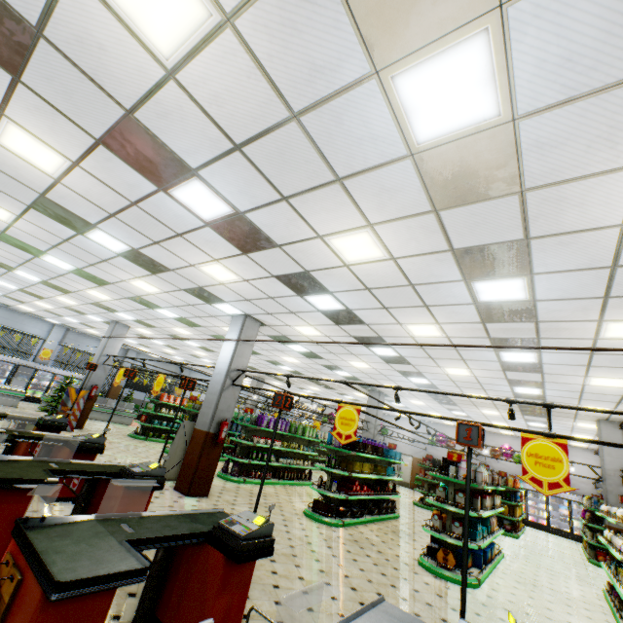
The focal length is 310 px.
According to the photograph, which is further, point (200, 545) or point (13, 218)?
point (13, 218)

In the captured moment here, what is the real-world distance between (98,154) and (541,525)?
2554cm

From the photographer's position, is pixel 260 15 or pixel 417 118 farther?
pixel 417 118

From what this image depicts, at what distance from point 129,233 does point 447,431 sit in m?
24.4

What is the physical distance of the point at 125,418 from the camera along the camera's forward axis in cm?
1975

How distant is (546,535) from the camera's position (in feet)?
53.5

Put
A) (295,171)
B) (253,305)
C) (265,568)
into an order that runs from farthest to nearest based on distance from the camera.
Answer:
(253,305), (265,568), (295,171)

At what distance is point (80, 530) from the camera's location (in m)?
2.67

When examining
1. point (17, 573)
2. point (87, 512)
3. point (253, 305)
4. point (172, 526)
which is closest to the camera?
point (17, 573)

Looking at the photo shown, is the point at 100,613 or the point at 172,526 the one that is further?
the point at 172,526

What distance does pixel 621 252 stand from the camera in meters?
3.81

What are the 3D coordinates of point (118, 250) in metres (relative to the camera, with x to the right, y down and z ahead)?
(-4.49, -1.41, 7.24)

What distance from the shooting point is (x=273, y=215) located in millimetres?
4699

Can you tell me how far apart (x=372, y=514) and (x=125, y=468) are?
827cm

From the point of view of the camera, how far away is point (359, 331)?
862 cm

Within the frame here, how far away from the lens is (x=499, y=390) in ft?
36.3

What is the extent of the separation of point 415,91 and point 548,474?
521 centimetres

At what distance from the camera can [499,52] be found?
7.51 feet

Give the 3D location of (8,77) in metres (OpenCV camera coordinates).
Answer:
(-3.38, -2.61, 3.47)

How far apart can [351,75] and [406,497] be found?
66.6ft

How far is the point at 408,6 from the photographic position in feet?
7.12

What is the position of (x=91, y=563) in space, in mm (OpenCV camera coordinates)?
(-1583, 1814, 2246)

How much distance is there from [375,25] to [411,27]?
0.26 metres
